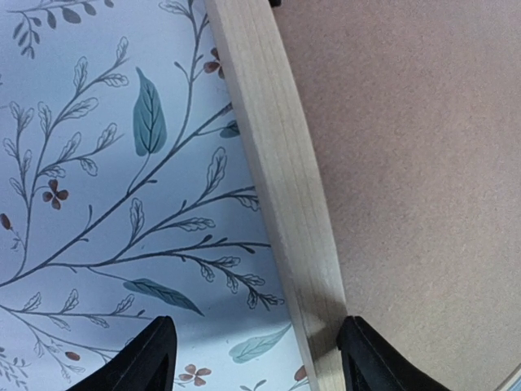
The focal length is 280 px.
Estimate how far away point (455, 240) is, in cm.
13.2
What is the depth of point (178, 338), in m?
0.11
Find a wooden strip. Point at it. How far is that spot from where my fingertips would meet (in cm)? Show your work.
Where the fingertips would meet: pixel (258, 332), depth ≈ 9.4 cm
Wooden strip: pixel (256, 65), depth ≈ 8.8 cm
Ahead = object depth − fingertip depth = 8.8 − 9.4 = -0.6 cm
Right of the fingertips ≈ -0.1 cm
Down from the fingertips ≈ -9.5 cm
Total distance = √(ahead² + right² + down²) = √((-0.6)² + (-0.1)² + (-9.5)²) = 9.5 cm
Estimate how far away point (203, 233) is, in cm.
10.7
